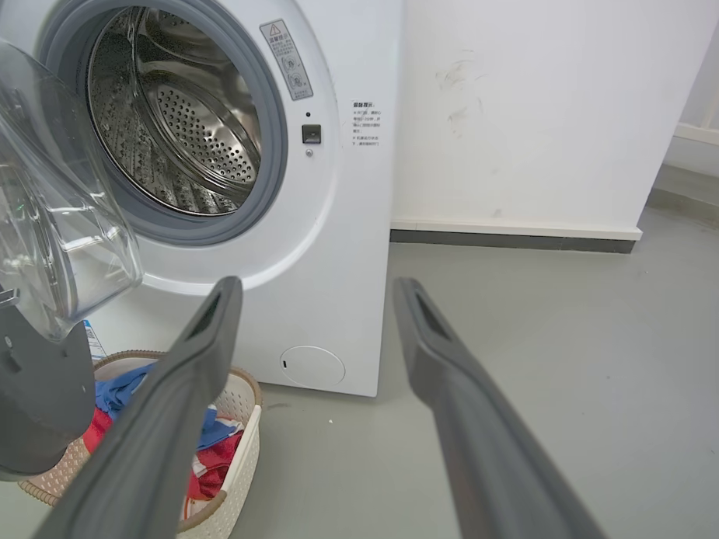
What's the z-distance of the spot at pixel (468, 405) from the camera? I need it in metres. 0.076 m
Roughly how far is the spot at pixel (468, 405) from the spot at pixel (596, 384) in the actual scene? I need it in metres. 0.840 m
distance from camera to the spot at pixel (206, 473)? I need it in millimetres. 494 mm
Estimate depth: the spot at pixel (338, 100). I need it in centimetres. 40.8 cm
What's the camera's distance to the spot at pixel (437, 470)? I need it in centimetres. 61.9 cm
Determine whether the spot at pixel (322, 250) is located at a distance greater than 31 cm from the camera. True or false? true
